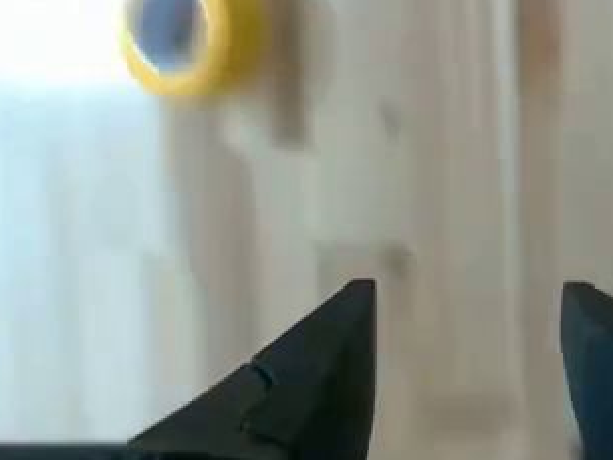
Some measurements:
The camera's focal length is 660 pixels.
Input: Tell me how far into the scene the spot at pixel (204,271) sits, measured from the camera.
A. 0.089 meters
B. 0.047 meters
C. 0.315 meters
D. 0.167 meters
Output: C. 0.315 meters
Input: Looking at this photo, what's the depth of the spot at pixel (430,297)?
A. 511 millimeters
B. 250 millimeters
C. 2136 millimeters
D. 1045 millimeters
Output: B. 250 millimeters
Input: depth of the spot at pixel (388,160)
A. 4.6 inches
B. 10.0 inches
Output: B. 10.0 inches
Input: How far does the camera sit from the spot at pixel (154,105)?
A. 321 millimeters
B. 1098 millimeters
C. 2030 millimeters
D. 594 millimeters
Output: A. 321 millimeters
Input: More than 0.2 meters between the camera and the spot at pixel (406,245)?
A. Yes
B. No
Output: A. Yes
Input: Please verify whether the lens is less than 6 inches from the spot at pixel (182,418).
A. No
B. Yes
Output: B. Yes
